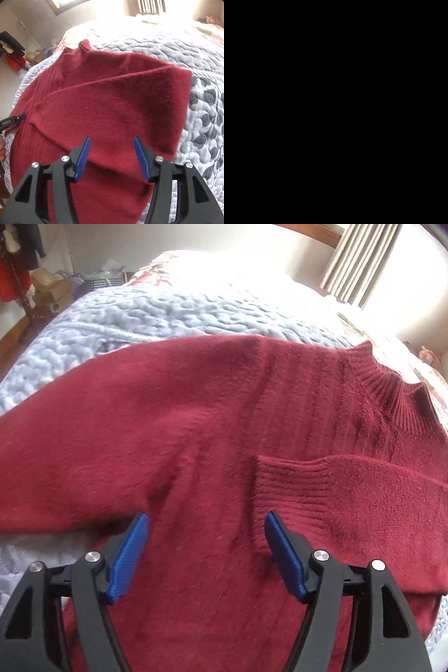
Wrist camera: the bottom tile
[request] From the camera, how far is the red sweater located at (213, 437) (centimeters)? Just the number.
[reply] 16.2
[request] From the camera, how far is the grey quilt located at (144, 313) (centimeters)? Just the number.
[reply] 21.0
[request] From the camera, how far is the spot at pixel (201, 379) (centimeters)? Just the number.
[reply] 17.8
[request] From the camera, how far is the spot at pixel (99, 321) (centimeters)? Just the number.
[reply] 19.7
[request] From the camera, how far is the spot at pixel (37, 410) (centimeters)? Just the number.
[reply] 13.9
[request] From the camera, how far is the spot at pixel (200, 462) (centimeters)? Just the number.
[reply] 15.4
